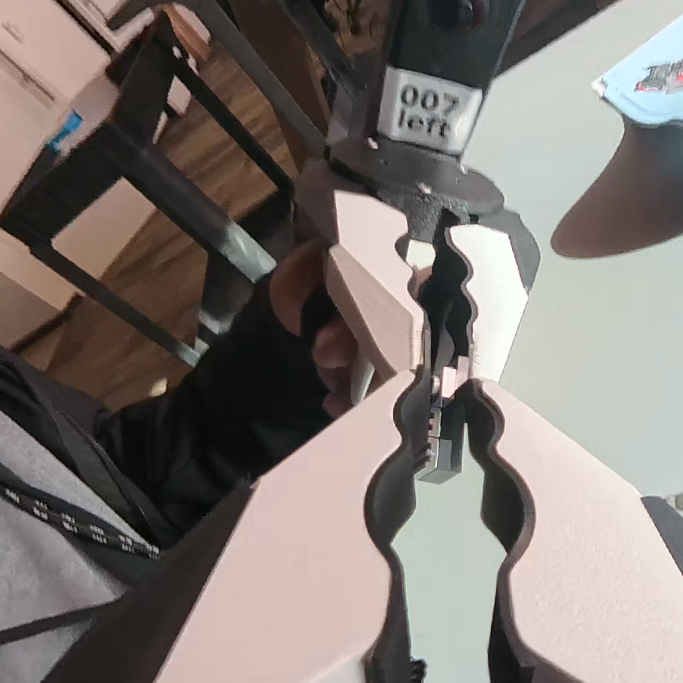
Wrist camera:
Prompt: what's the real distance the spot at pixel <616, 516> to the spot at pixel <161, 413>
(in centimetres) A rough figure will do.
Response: Estimated: 36 cm.

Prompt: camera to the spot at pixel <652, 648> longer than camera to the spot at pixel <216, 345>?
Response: No.

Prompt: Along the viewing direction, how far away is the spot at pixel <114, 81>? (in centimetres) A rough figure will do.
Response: Somewhere near 206 cm.

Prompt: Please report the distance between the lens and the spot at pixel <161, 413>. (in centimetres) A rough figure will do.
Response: It's 41 cm away.

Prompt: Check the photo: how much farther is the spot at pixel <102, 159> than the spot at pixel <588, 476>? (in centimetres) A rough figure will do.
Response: Approximately 151 cm.

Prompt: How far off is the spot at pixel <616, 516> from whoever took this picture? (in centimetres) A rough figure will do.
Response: I'd say 8 cm.

